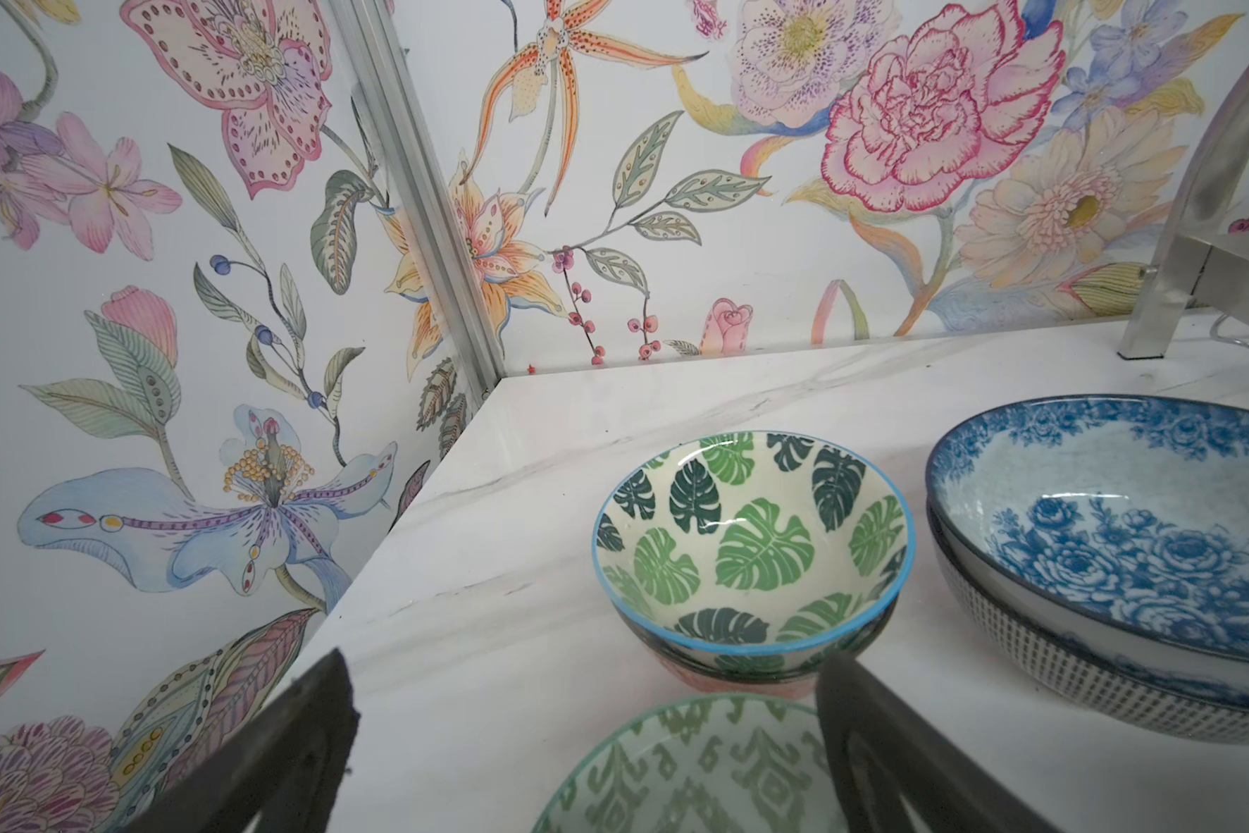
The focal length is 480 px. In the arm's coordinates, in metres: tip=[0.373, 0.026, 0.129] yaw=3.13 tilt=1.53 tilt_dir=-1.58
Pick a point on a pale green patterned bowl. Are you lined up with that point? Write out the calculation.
Pale green patterned bowl: pixel (692, 776)
Going straight down, the gripper lands at: (625, 800)
Offset right in the image ≈ 0.018 m
Offset up in the image ≈ 0.005 m
Image right, in the arm's axes = (cos(yaw), sin(yaw)) = (cos(3.13), sin(3.13)) = (-1.000, 0.012)
Image up, in the arm's axes = (-sin(yaw), cos(yaw)) = (-0.012, -1.000)
Move = offset right × image right + offset up × image up = 0.018 × (-1.000, 0.012) + 0.005 × (-0.012, -1.000) = (-0.018, -0.005) m
Goal = tip + move = (0.373, 0.026) + (-0.018, -0.005) = (0.355, 0.021) m
Length of the move = √((-0.018)² + (-0.005)²) = 0.019 m
Lined up (within 0.02 m)? 0.019 < 0.02, so yes
